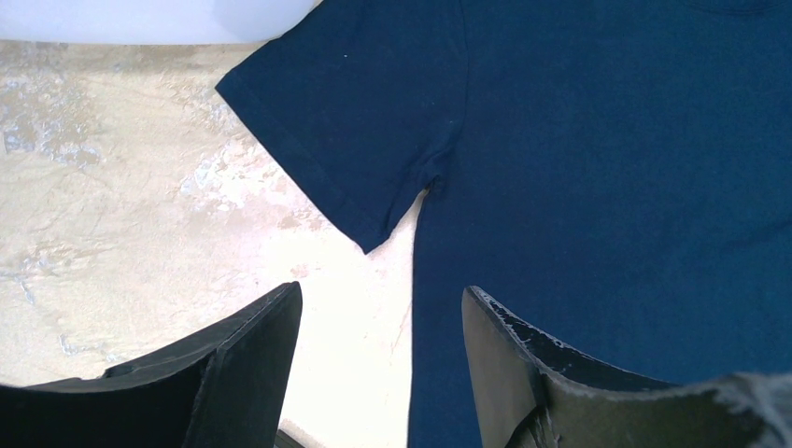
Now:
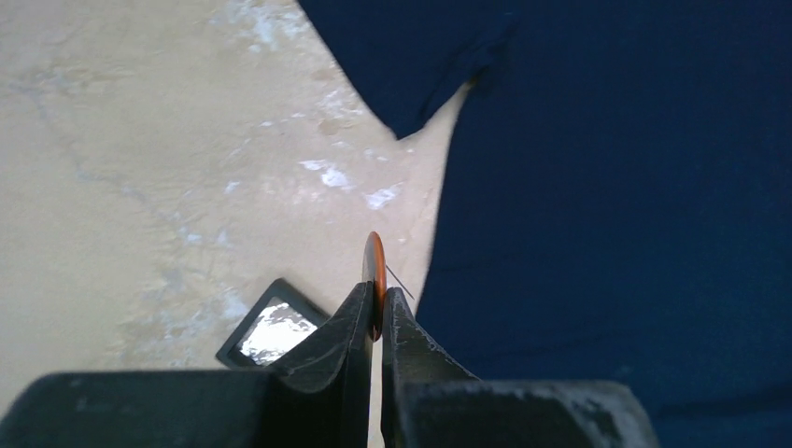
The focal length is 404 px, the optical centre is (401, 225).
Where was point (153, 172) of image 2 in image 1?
[137, 336]
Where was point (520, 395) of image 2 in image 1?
on the gripper
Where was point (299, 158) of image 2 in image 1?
hidden
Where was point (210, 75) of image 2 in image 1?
[184, 237]
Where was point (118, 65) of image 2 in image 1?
[98, 241]
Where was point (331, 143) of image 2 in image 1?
[303, 285]
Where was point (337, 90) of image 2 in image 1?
[304, 235]
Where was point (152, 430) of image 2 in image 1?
on the gripper
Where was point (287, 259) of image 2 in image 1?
hidden
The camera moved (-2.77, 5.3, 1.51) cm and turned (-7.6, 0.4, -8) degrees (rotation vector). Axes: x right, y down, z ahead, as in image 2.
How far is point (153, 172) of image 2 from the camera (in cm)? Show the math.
In image 1: (137, 336)
Lens distortion: small
Corrected for the turn = (137, 336) rotated by (7.6, -0.4, 8) degrees = (130, 244)
Shift in y = 244 - 172 = 72 px
Pixels from centre = 244 - 225 = 19 px
Depth = (focal length × move down - pixels from centre × move ahead) / shift = (404 × 5.3 - 19 × 1.51) / 72 = (2141.2 - 28.69) / 72 = 2112.51 / 72 = 29.3 cm
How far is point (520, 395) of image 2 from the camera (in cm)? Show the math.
In image 1: it moves with the camera, so can't triangulate
Estimated depth ≈ 3.2 cm
